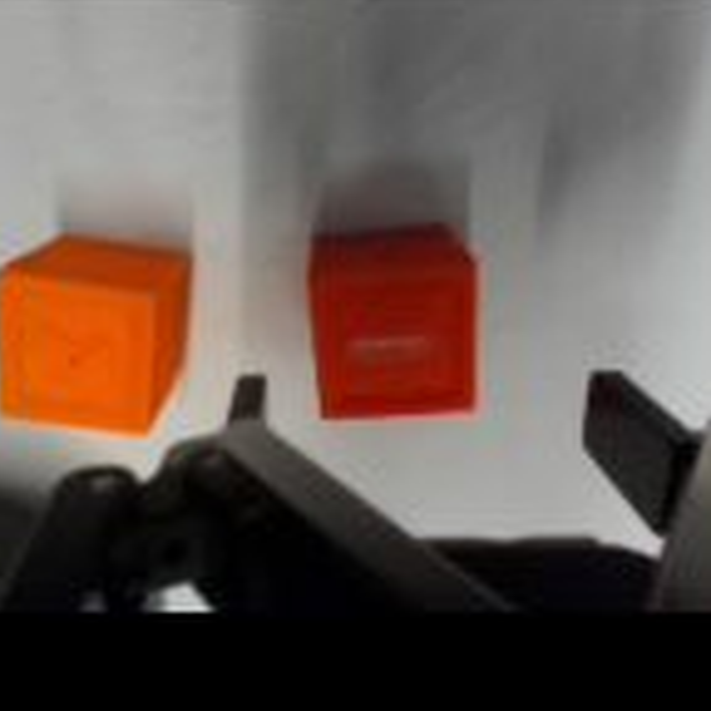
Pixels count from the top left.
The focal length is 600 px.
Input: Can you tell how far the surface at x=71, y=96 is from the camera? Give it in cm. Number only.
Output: 21.0
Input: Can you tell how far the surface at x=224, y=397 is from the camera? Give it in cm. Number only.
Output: 26.0
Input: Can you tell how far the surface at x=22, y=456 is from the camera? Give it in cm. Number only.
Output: 26.9
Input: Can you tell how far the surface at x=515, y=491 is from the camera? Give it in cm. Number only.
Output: 28.2
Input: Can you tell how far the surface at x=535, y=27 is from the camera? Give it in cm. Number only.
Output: 20.8
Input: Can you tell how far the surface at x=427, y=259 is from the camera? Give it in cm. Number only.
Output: 19.8
